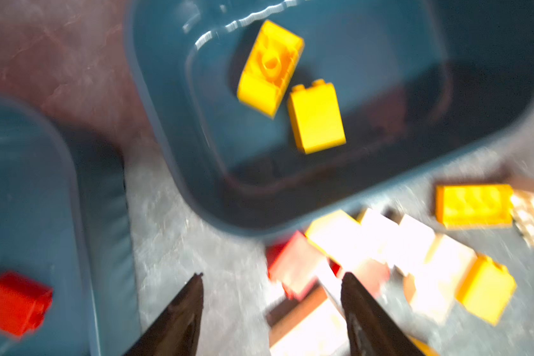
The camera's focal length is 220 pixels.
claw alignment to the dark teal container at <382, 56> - Right: 4 inches / up: 3 inches.
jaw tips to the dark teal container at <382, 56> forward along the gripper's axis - 6 inches.
